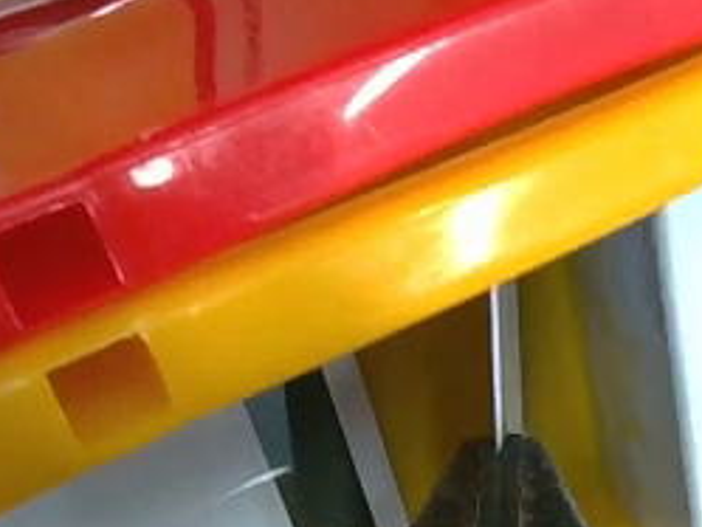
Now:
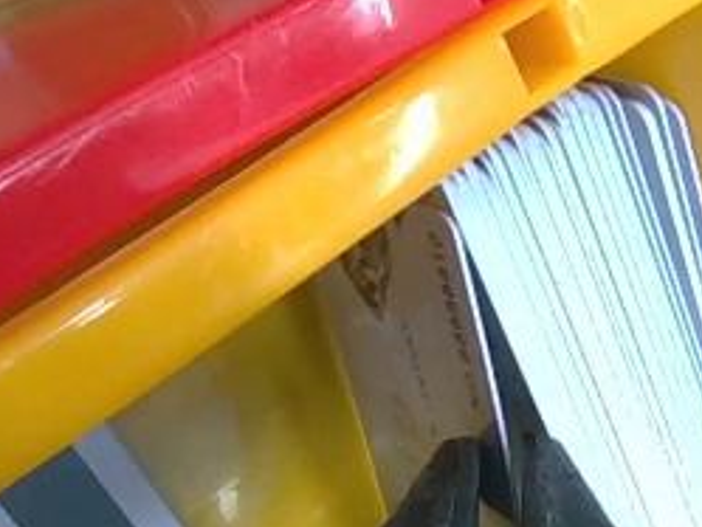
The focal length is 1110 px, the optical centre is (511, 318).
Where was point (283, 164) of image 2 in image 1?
out of view
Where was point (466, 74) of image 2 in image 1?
out of view
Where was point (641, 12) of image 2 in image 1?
out of view
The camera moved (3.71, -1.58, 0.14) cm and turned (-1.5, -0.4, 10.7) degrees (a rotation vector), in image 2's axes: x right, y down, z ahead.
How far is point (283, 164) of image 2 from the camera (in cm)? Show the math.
In image 1: out of view, so can't triangulate
Depth by eye ≈ 10.1 cm
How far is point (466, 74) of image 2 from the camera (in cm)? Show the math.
In image 1: out of view, so can't triangulate
Depth by eye ≈ 10.8 cm
